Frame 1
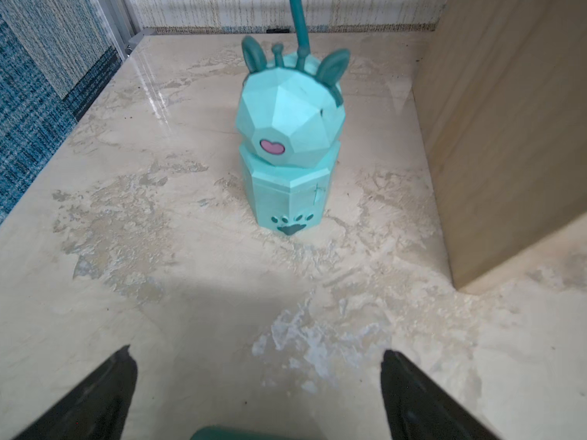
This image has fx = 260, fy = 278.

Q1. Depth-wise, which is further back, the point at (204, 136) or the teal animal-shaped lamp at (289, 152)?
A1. From the camera's viewpoint, the farther of the point at (204, 136) and the teal animal-shaped lamp at (289, 152) is the point at (204, 136).

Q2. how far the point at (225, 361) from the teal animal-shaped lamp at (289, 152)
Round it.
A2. The real-world distance between the point at (225, 361) and the teal animal-shaped lamp at (289, 152) is approximately 11 centimeters.

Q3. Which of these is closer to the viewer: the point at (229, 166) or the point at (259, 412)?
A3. Depth-wise, of the point at (229, 166) and the point at (259, 412), the nearer is the point at (259, 412).

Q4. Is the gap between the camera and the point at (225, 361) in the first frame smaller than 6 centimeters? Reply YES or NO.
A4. NO.

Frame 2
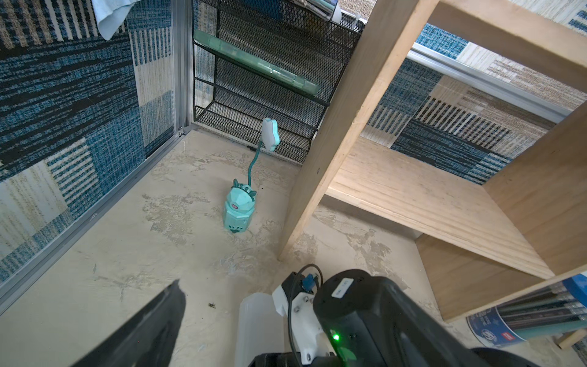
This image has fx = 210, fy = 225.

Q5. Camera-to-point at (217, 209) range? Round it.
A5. The point at (217, 209) sits 47 centimeters from the camera.

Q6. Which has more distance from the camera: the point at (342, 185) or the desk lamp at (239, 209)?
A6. For the desk lamp at (239, 209) versus the point at (342, 185), the deeper object is the desk lamp at (239, 209).

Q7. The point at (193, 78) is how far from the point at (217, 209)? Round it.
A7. The 3D distance between the point at (217, 209) and the point at (193, 78) comes to 36 centimeters.

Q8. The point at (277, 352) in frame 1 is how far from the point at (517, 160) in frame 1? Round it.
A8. The straight-line distance between the point at (517, 160) in frame 1 and the point at (277, 352) in frame 1 is 14 centimeters.

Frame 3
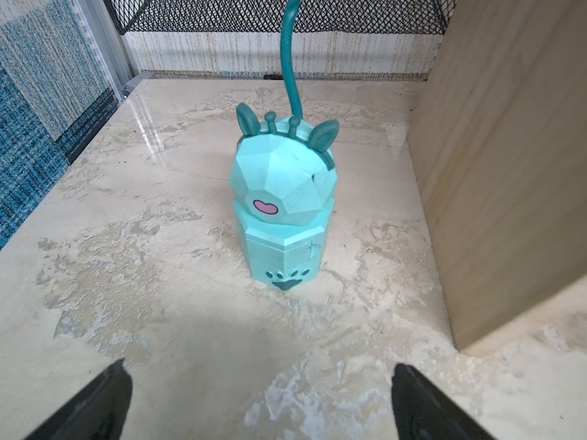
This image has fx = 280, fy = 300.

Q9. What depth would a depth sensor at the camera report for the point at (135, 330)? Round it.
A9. The point at (135, 330) lies at roughly 17 centimeters from the camera.

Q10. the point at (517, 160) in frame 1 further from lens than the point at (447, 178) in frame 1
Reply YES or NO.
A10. NO.

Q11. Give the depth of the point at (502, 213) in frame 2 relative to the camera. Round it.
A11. The z-distance from the camera to the point at (502, 213) in frame 2 is 40 centimeters.

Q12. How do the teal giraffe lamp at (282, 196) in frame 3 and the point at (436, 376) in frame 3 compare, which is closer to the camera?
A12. The nearer to the camera, of the teal giraffe lamp at (282, 196) in frame 3 and the point at (436, 376) in frame 3, is the teal giraffe lamp at (282, 196) in frame 3.

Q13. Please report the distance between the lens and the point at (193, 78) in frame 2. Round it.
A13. The depth of the point at (193, 78) in frame 2 is 57 centimeters.

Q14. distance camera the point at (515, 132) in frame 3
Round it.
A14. The point at (515, 132) in frame 3 appears at a camera distance of 14 centimeters.

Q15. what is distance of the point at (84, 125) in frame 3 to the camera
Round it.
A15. As far as I can tell, the point at (84, 125) in frame 3 is 35 centimeters from the camera.

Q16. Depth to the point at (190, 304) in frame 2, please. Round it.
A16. In camera coordinates, the point at (190, 304) in frame 2 has a depth of 33 centimeters.

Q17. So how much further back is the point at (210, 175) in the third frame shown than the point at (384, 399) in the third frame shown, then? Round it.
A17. The extra depth of the point at (210, 175) in the third frame shown over the point at (384, 399) in the third frame shown is 11 centimeters.

